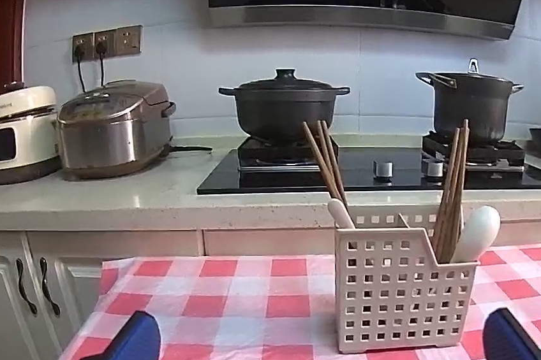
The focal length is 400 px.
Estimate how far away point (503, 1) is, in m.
0.961
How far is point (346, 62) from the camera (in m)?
1.133
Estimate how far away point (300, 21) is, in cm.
100.8
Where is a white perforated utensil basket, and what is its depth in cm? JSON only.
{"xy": [395, 298], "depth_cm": 38.7}
